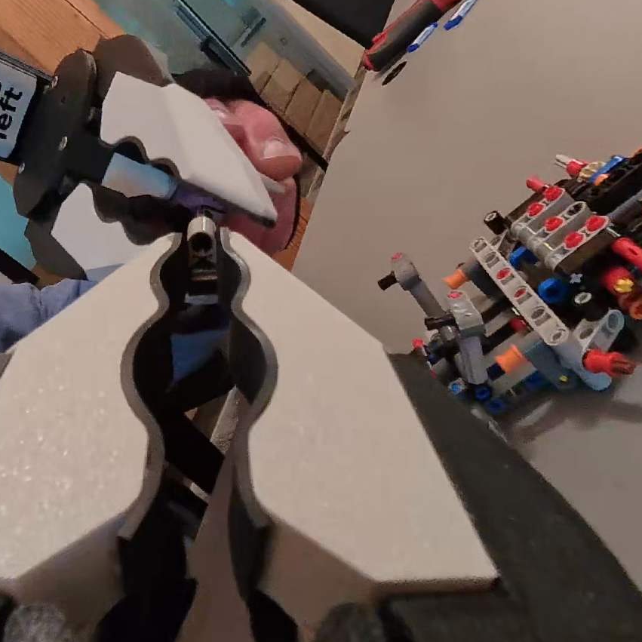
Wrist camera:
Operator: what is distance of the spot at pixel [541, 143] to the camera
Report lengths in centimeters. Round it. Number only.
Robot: 36
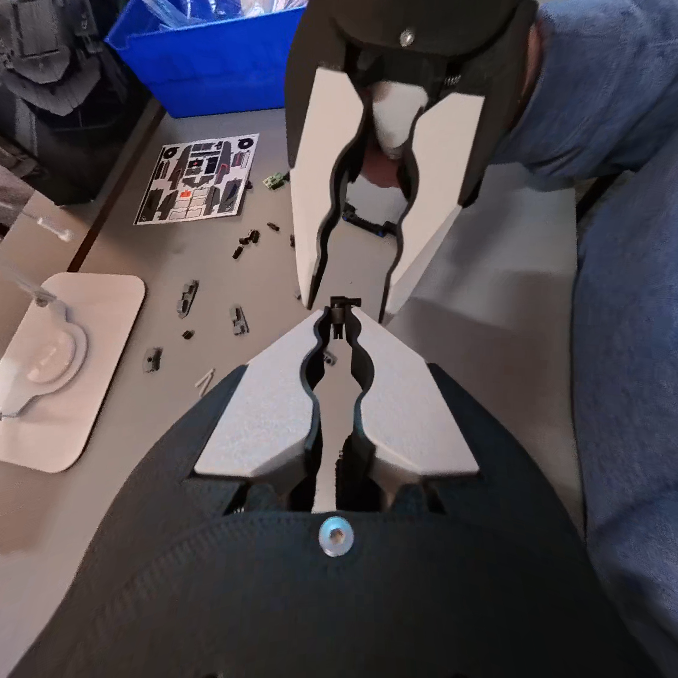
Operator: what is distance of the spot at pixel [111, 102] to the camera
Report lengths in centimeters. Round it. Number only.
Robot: 43
